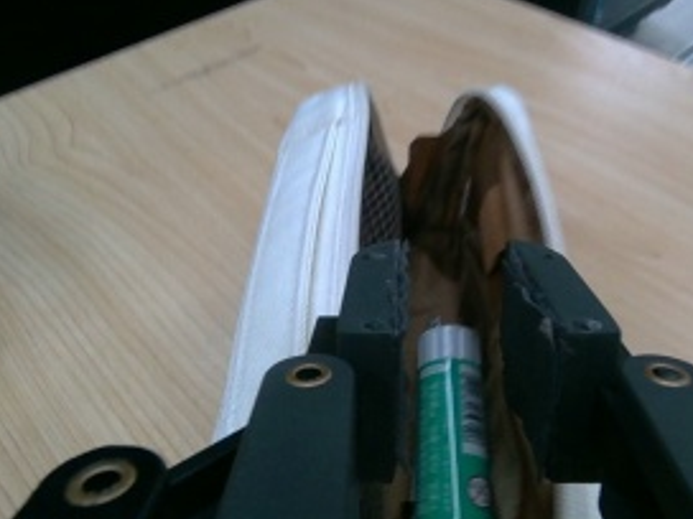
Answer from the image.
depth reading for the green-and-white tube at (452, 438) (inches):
7.0
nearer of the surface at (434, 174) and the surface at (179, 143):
surface at (434, 174)
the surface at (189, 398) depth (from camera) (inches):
9.4
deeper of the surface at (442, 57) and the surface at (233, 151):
surface at (442, 57)
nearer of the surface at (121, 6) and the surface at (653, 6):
surface at (121, 6)
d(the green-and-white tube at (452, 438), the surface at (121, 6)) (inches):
38.2
